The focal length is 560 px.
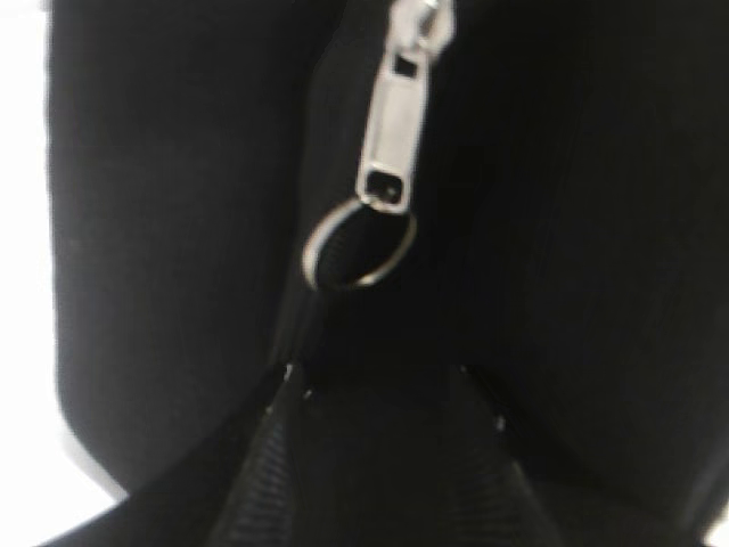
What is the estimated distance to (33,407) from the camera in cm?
16.7

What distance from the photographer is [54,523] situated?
0.15m

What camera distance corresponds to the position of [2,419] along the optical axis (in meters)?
0.16

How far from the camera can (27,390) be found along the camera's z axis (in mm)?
169

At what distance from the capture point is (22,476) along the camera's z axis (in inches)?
6.10

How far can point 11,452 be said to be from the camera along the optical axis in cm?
15.9

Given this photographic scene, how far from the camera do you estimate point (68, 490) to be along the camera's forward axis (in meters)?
0.15

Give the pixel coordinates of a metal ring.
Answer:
(359,244)

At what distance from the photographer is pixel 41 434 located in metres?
0.16
